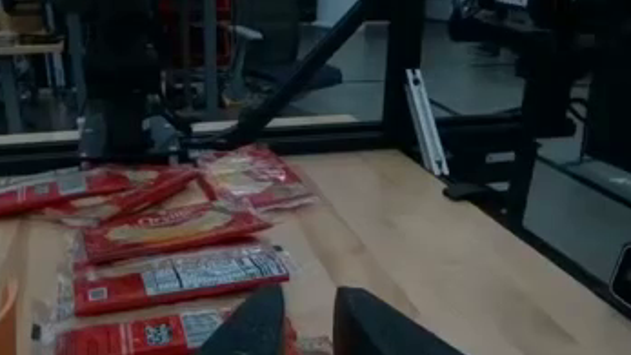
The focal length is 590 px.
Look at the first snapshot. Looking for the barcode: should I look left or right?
left

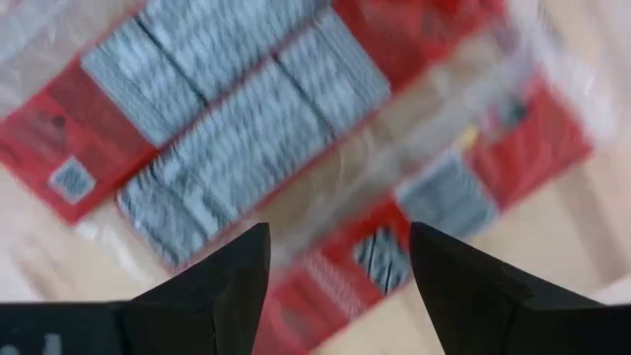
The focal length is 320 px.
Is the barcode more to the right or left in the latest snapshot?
left

